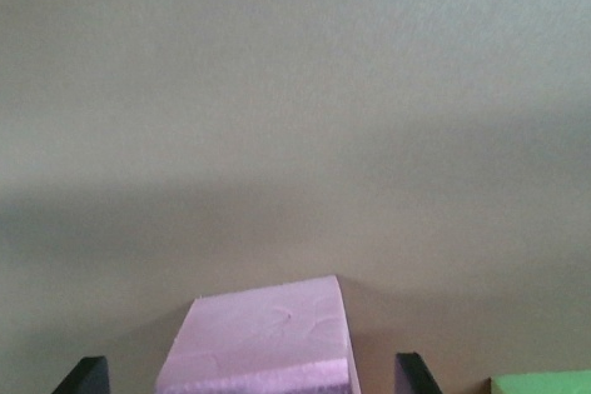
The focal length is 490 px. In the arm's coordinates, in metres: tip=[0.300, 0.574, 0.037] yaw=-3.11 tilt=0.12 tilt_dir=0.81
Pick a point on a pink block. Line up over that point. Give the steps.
Pink block: at (264, 392)
Spot straight below the gripper: (254, 362)
Error right in the picture ≈ 0.007 m
Error up in the picture ≈ 0.009 m, after correcting for the viewing angle (in raw pixels, the point is below the landing spot)
Picture right, in the arm's axes = (cos(yaw), sin(yaw)) = (cos(-3.11), sin(-3.11)) = (-1.000, -0.032)
Picture up, in the arm's axes = (-sin(yaw), cos(yaw)) = (0.032, -1.000)
Move = error right × picture right + error up × picture up = 0.007 × (-1.000, -0.032) + 0.009 × (0.032, -1.000) = (-0.007, -0.009) m
New position = tip + move = (0.300, 0.574) + (-0.007, -0.009) = (0.293, 0.565) m
Distance to move = √((-0.007)² + (-0.009)²) = 0.011 m
Lined up already (within 0.02 m)? 0.011 < 0.02, so yes
